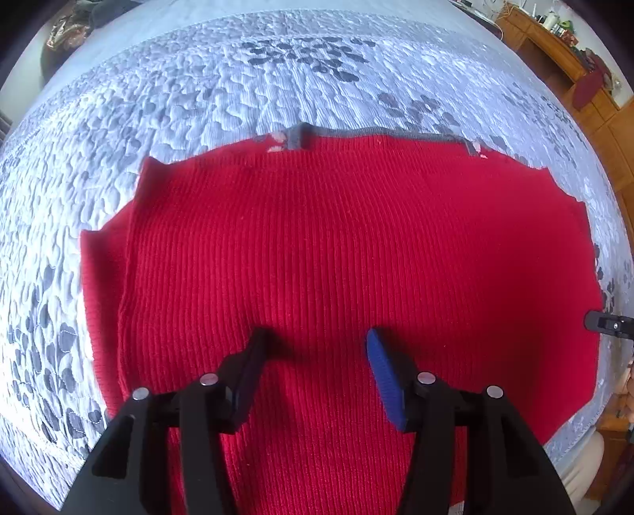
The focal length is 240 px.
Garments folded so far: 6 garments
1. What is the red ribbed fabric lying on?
It is lying on a silvery quilted cover with a leaf pattern.
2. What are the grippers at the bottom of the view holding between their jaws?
Nothing clearly gripped
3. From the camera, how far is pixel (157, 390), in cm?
10.1 centimeters
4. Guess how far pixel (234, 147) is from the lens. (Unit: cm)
16.3 centimeters
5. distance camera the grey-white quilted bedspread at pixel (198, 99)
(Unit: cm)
19.7 centimeters
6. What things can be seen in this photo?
A red ribbed knit item, a silvery quilted cover with a leaf pattern, black gripper jaws and some wooden furniture can be seen.
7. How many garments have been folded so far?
6 garments
